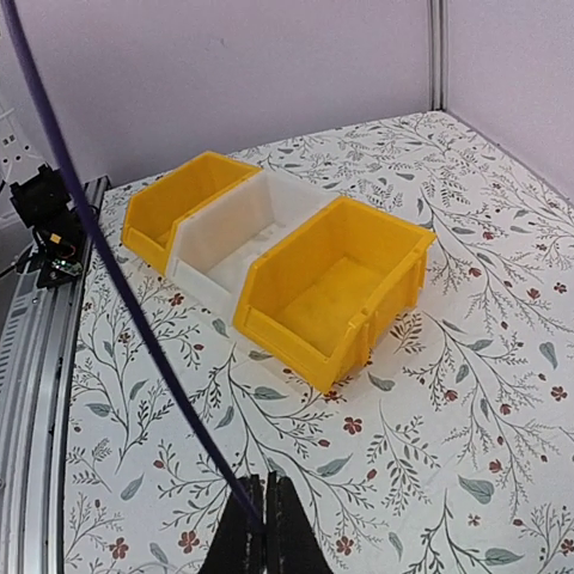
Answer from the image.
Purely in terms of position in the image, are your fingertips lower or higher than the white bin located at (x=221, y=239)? lower
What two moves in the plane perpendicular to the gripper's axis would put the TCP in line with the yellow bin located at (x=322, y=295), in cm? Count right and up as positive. 6.9, -11.0
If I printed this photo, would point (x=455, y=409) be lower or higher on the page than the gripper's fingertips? higher
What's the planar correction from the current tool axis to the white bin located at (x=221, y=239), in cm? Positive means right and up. -4.5, -7.4
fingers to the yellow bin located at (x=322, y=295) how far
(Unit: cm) 35.3
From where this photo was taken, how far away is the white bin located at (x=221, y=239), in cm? 49.6
